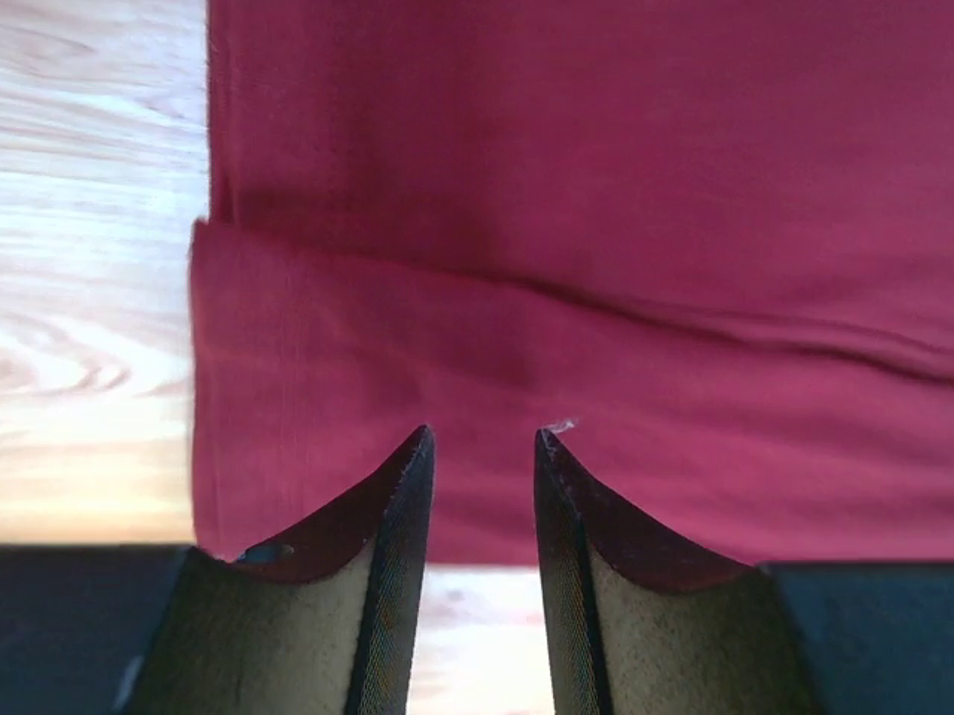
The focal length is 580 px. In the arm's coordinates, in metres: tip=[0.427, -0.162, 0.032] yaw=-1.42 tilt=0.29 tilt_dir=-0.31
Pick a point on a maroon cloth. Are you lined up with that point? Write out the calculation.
Maroon cloth: pixel (658, 224)
Where the gripper would land: (477, 409)
Offset right in the picture: about 0.041 m
Offset up in the picture: about 0.052 m
Picture right, in the arm's axes = (cos(yaw), sin(yaw)) = (cos(-1.42), sin(-1.42)) = (0.150, -0.989)
Picture up, in the arm's axes = (-sin(yaw), cos(yaw)) = (0.989, 0.150)
Move = offset right * picture right + offset up * picture up = 0.041 * (0.150, -0.989) + 0.052 * (0.989, 0.150) = (0.058, -0.033) m
Goal = tip + move = (0.427, -0.162) + (0.058, -0.033) = (0.485, -0.195) m
Length of the move = sqrt(0.058^2 + (-0.033)^2) = 0.067 m
Lined up (within 0.02 m)? 0.067 >= 0.02, so no
